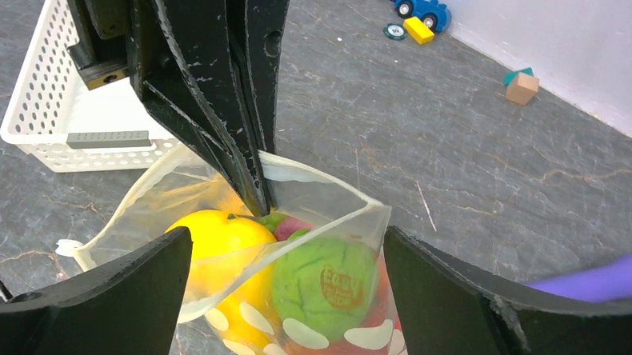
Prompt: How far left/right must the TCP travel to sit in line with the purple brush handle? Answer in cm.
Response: 32.5 centimetres to the right

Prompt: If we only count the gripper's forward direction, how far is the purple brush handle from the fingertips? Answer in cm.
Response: approx. 7.1 centimetres

